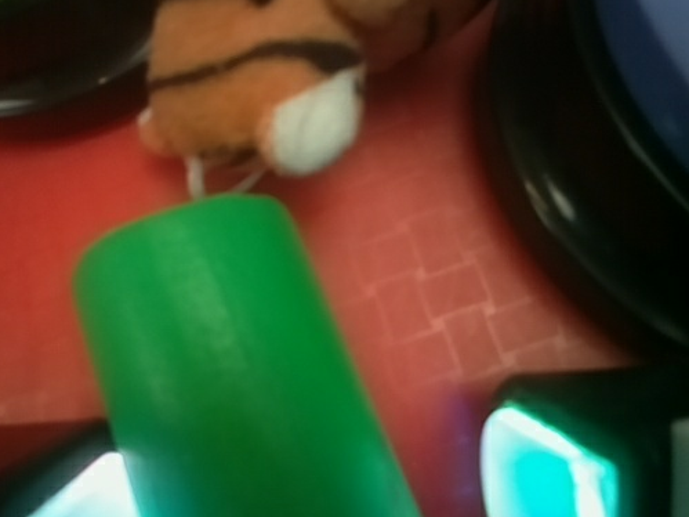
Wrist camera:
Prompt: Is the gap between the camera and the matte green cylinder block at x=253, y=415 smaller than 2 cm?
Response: no

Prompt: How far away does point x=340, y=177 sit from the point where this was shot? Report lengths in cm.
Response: 8 cm

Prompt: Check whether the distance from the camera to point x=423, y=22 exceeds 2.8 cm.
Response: yes

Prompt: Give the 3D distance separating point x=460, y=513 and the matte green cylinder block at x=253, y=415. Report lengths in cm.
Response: 4 cm

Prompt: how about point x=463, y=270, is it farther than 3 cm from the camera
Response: yes

